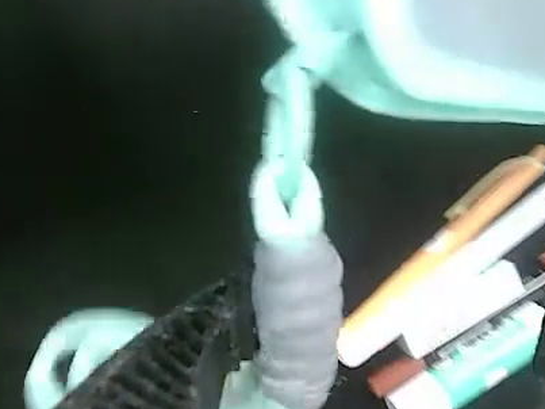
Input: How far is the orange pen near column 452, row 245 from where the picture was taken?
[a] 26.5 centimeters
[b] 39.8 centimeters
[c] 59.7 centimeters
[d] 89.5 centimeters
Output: a
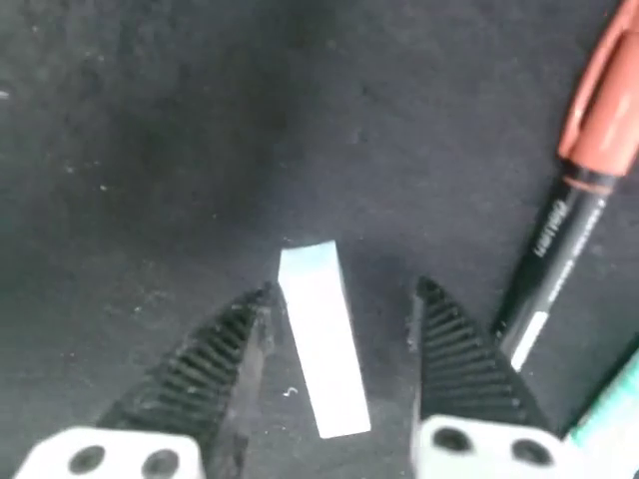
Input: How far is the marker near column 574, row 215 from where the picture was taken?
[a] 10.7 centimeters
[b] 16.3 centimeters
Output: a
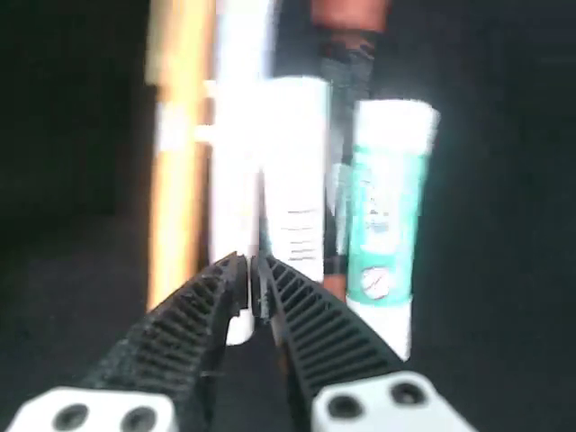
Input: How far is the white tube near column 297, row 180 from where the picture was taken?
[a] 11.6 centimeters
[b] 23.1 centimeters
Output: a
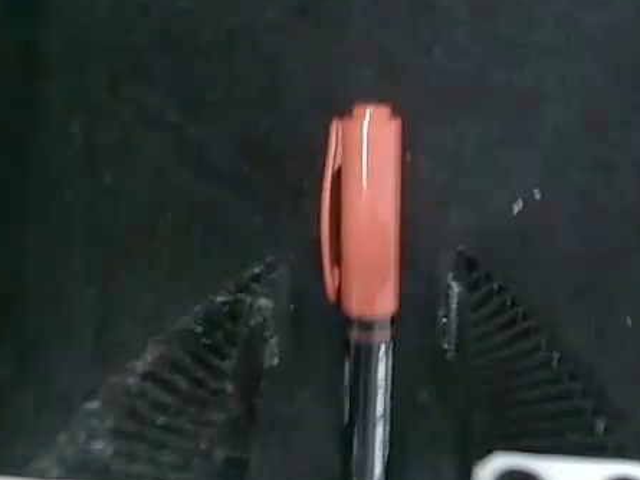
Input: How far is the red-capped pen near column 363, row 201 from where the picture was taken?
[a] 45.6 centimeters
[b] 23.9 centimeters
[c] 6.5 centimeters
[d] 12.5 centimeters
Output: d
